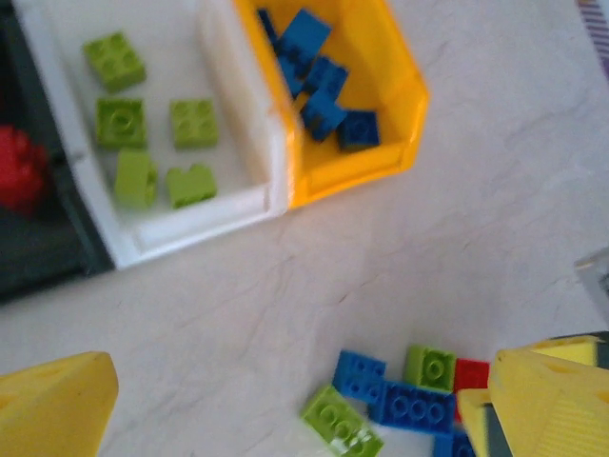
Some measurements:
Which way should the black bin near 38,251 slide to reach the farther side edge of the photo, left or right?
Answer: right
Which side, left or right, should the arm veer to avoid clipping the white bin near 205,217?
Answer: right
